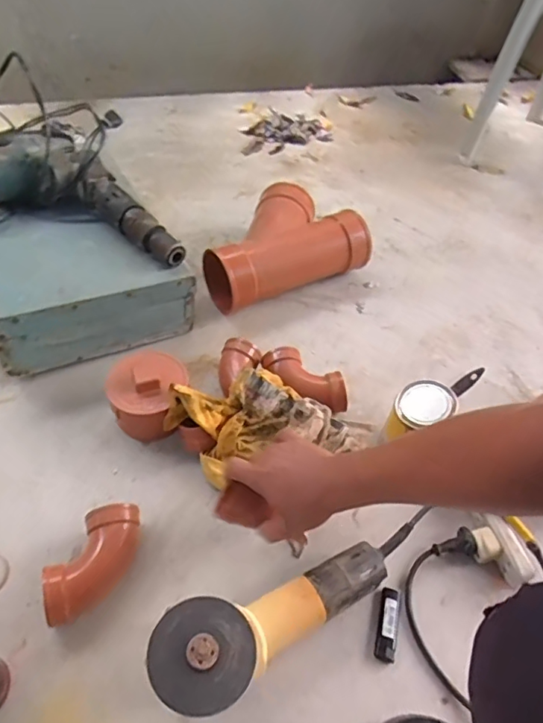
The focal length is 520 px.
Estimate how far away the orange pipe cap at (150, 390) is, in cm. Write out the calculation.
Endpoints: (146, 349), (146, 442)
Physical span ≈ 13.2 cm
Span in pixels = 442 - 349 = 93 px
Distance = focal length · physical span / span in pixels = 520 · 13.2 / 93 = 73.8 cm
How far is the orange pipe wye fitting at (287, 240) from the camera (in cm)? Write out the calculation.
Endpoints: (204, 278), (365, 221)
Physical span ≈ 32.3 cm
Span in pixels = √((365 - 204)² + (278 - 221)²) = 171 px
Distance = focal length · physical span / span in pixels = 520 · 32.3 / 171 = 98.2 cm
